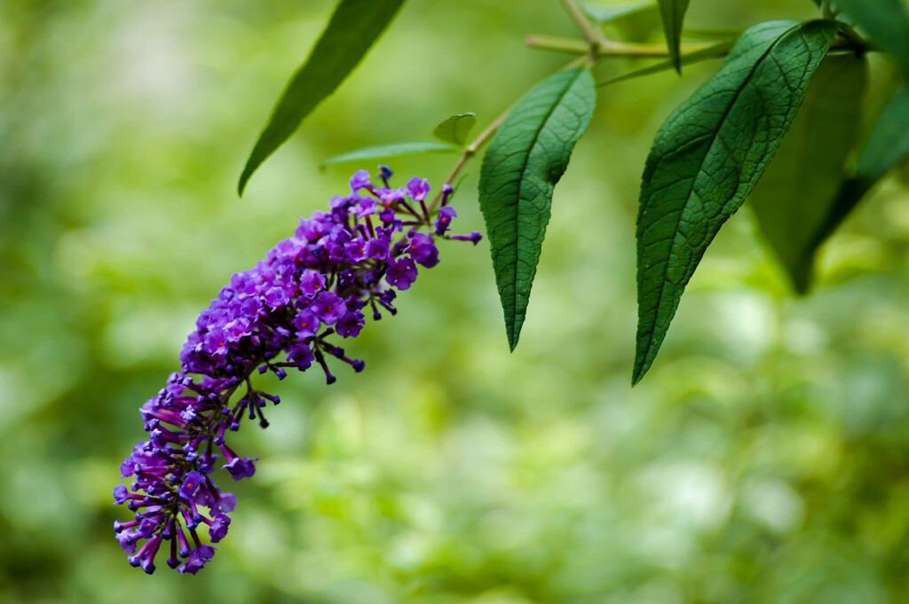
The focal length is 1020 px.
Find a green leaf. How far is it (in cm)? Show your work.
Pixel: (715, 162)
Edge pixels: (633, 380), (791, 21)
Apparent size = √((791 - 633)² + (380 - 21)²) = 392 px
True size ≈ 11.0 cm
Distance = focal length · true size / apparent size = 1020 · 11.0 / 392 = 28.6 cm
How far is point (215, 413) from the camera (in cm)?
32.2
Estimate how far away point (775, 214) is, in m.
0.408
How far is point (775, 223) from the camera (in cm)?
40.9
